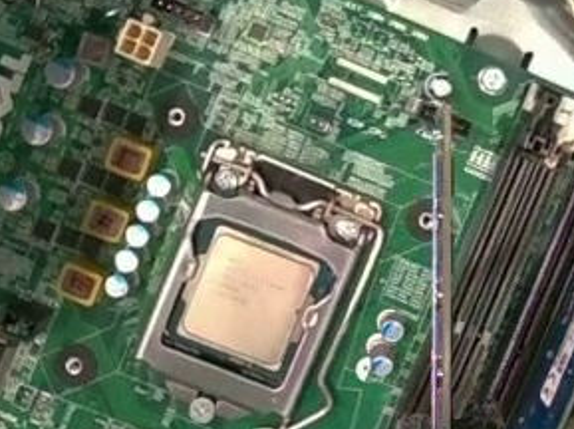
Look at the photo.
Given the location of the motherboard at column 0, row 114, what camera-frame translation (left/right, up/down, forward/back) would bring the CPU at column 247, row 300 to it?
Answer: Left by 0.068 metres, up by 0.051 metres, forward by 0.001 metres
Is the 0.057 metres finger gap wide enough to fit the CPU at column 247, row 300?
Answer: Yep
